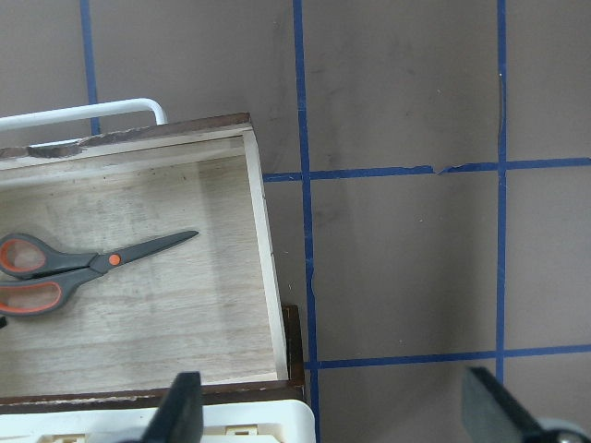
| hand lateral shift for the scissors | 24 centimeters to the left |
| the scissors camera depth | 40 centimeters |
